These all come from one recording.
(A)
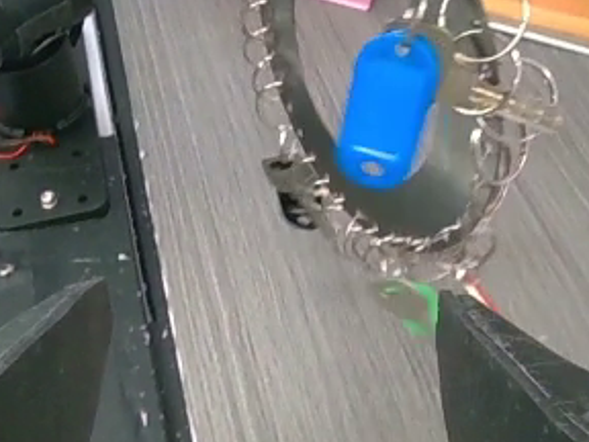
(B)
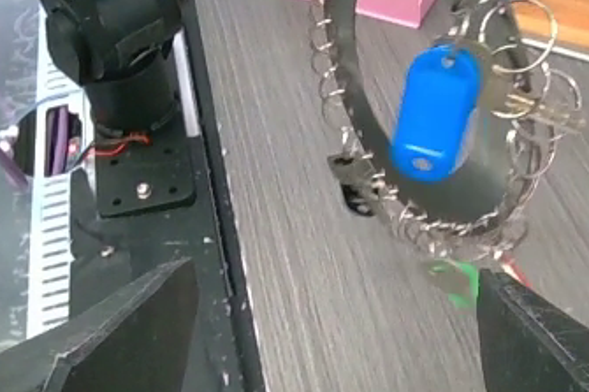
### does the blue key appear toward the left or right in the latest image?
right

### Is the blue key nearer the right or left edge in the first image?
right

